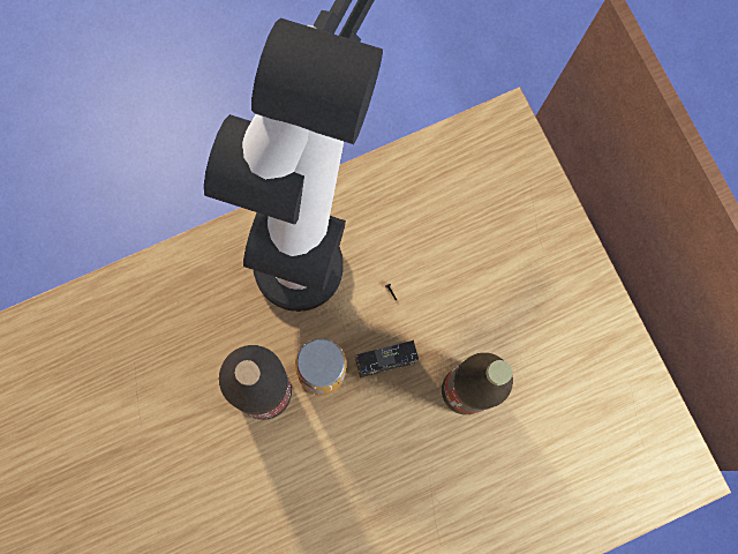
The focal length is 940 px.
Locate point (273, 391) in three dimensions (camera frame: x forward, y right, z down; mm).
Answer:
(1219, -124, 149)

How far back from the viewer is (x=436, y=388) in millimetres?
1477

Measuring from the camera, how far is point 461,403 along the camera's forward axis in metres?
1.342

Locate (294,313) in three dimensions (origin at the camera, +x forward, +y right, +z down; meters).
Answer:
(1.491, -0.118, 0.058)

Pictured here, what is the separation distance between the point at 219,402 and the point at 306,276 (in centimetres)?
29.0

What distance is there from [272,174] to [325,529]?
0.593m

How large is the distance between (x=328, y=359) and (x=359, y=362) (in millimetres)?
78

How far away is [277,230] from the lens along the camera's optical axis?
125.4 cm

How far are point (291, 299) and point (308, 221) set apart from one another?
0.885ft

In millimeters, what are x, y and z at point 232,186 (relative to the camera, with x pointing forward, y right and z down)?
(1140, -166, -110)

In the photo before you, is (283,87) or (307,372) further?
(307,372)

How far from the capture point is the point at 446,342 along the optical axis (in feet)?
4.896

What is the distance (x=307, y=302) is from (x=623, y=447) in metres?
0.536

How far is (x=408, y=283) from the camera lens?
1508 millimetres

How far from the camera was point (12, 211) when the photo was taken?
2.294 metres

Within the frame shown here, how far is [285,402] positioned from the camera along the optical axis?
4.515ft

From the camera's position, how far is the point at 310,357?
133.9 cm

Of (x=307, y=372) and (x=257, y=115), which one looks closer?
(x=257, y=115)

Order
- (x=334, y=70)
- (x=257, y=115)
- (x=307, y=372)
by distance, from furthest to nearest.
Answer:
(x=307, y=372), (x=257, y=115), (x=334, y=70)

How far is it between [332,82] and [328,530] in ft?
2.409

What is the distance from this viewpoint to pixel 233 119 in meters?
1.156

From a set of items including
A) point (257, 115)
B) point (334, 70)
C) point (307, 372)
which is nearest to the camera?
point (334, 70)
